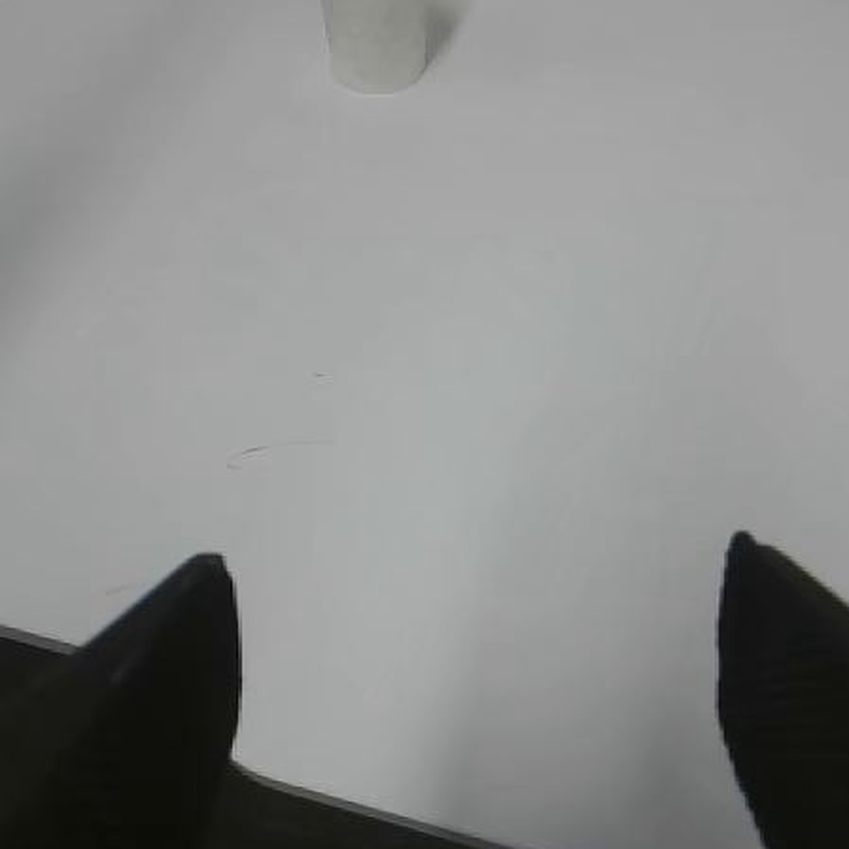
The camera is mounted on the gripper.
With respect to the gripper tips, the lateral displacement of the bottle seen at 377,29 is 4.5cm left.
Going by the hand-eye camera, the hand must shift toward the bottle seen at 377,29 up.
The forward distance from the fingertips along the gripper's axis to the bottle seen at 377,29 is 43.0cm.
